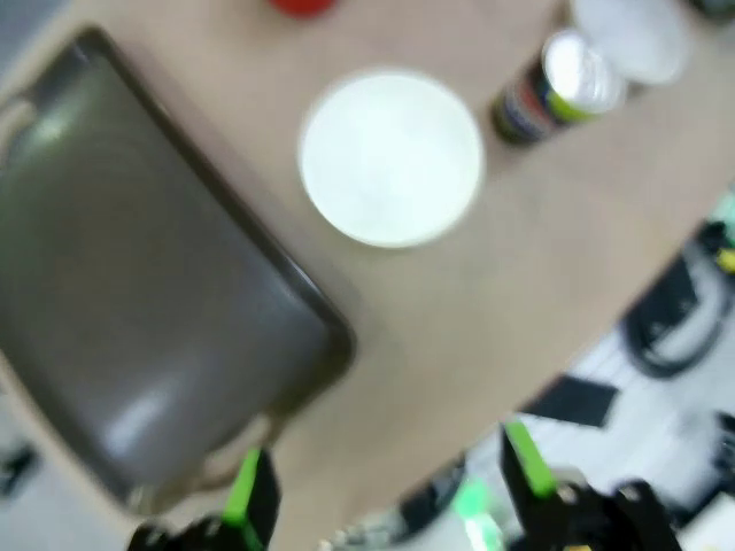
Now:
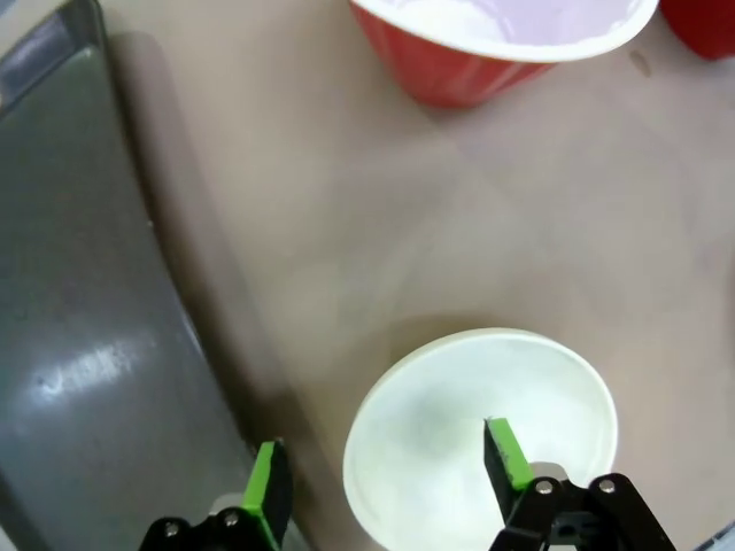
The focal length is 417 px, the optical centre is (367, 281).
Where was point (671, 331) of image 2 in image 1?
[507, 80]
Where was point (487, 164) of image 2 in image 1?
[340, 28]
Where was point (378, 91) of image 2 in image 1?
[270, 16]
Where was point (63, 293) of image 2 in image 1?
[106, 199]
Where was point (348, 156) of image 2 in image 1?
[264, 51]
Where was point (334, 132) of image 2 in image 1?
[253, 43]
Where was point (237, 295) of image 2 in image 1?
[222, 145]
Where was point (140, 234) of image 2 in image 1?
[155, 137]
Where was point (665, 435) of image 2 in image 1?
[550, 153]
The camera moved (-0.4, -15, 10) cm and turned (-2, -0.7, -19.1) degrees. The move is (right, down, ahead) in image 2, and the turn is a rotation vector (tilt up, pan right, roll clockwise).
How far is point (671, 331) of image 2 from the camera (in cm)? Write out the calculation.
In image 1: (507, 80)
Lens distortion: too large to triangulate
Estimated depth ≈ 18.3 cm
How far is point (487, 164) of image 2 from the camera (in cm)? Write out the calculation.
In image 1: (340, 28)
Lens distortion: too large to triangulate
Estimated depth ≈ 17.7 cm
